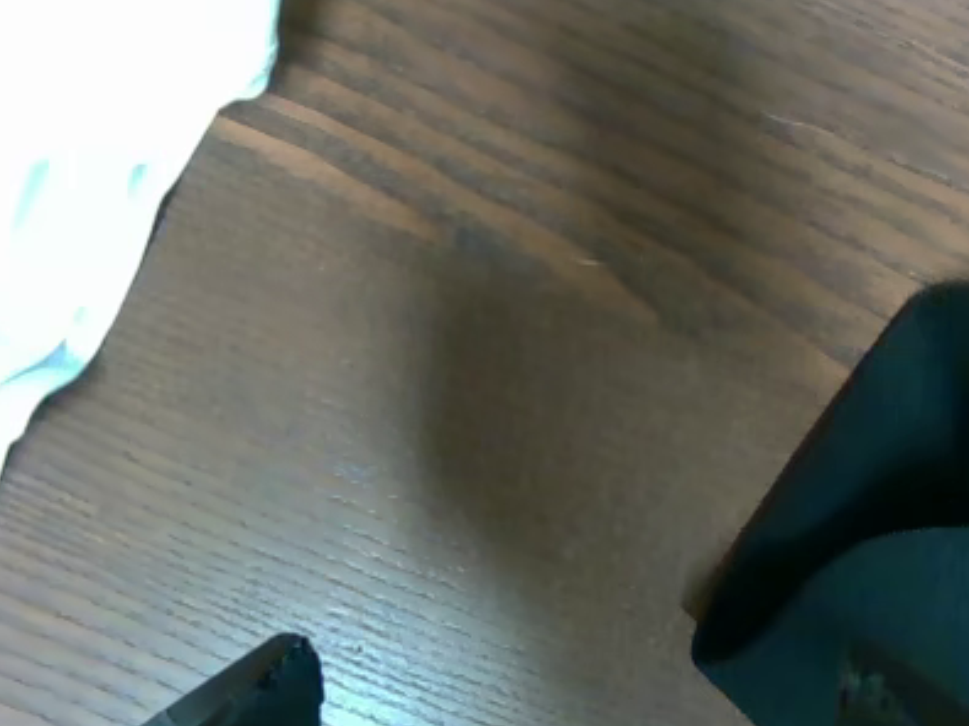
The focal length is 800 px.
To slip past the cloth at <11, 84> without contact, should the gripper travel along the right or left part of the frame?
right
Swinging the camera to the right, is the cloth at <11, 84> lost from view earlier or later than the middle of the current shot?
earlier
